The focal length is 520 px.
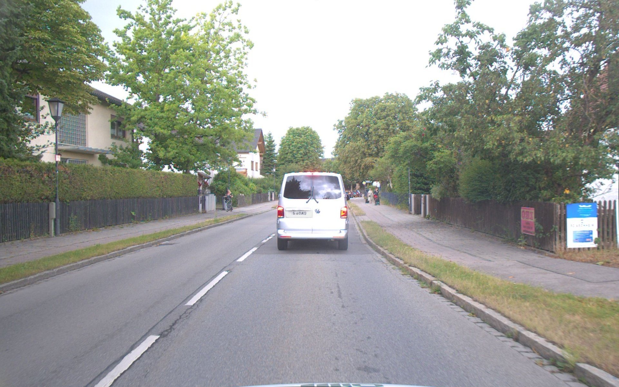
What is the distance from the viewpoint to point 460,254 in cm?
1107

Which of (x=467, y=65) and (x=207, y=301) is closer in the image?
(x=207, y=301)

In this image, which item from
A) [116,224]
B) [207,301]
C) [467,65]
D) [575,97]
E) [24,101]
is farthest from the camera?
[116,224]

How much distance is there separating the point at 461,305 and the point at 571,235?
189 inches

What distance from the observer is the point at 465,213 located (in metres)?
18.3

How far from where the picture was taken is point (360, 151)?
6172 cm

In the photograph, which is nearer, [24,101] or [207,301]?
[207,301]

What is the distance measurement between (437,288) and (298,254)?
5.04 metres

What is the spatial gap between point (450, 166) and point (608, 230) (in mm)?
9268

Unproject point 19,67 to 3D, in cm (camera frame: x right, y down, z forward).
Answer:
(-1104, -440, 1950)

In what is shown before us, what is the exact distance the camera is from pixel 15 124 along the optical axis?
54.5 ft

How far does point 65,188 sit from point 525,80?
14.2m

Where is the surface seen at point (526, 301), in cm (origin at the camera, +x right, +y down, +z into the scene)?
(262, 130, 641)

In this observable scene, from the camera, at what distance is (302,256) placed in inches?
484

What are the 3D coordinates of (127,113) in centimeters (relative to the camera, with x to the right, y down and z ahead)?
(-1039, -405, 2893)

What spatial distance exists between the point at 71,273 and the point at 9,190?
215 inches

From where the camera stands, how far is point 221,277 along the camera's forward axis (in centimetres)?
932

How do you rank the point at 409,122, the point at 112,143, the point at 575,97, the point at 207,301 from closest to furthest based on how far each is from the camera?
the point at 207,301 → the point at 575,97 → the point at 112,143 → the point at 409,122

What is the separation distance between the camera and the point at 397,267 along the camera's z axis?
1040cm

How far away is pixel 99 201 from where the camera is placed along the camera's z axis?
19.5 metres

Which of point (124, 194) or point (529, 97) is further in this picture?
point (124, 194)

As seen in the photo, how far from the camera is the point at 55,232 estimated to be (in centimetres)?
1661

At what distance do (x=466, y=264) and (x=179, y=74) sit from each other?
972 inches
